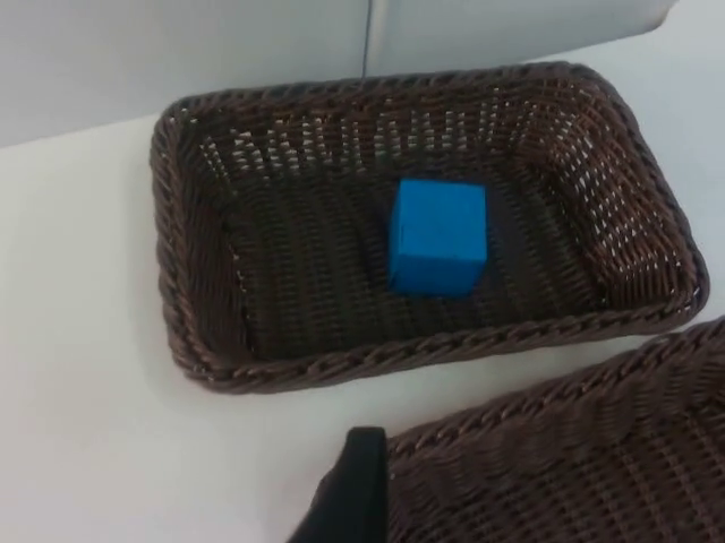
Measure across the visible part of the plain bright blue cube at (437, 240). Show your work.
Real size ≈ 6.8 cm
Edge pixels: (435, 296), (441, 181)
Size in the image = sqrt((441 - 435)^2 + (296 - 181)^2) = 115 px
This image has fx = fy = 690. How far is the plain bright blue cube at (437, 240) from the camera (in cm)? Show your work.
Depth = focal length * real size / size in the image = 690 * 6.8 / 115 = 40.8 cm
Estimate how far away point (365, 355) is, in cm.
34.6
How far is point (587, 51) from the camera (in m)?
0.56
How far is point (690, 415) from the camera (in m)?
0.40
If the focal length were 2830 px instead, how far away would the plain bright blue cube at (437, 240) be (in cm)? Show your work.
Depth = focal length * real size / size in the image = 2830 * 6.8 / 115 = 167.3 cm
